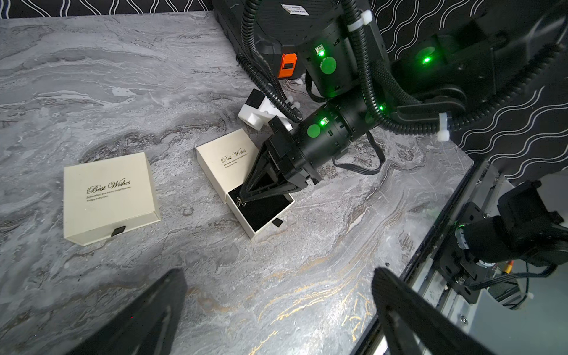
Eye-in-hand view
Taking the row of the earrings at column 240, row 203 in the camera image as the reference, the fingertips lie below it.
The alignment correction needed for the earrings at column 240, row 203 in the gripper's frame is 5.3 centimeters to the left and 7.5 centimeters down.
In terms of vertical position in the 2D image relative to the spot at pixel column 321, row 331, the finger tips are further up.
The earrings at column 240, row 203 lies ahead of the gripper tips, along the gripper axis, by 16.0 centimeters.
